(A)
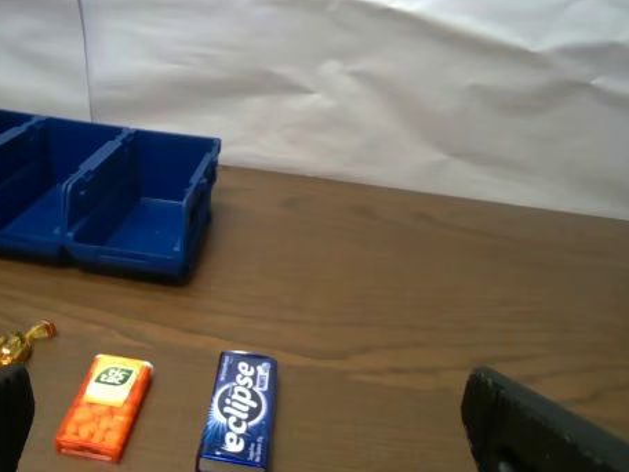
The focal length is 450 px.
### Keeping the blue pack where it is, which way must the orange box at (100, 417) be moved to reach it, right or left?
right

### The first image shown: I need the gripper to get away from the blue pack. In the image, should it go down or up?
up

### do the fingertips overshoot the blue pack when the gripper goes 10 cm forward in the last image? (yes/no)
yes

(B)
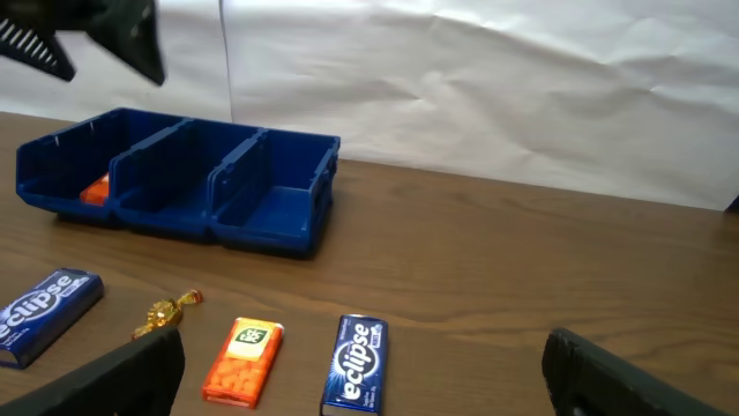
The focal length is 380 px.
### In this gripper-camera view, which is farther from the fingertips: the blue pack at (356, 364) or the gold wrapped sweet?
the gold wrapped sweet

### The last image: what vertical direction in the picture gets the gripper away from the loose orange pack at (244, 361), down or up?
up

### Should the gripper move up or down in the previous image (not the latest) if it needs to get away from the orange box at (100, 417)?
up

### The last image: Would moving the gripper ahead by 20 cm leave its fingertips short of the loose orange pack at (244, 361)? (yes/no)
no

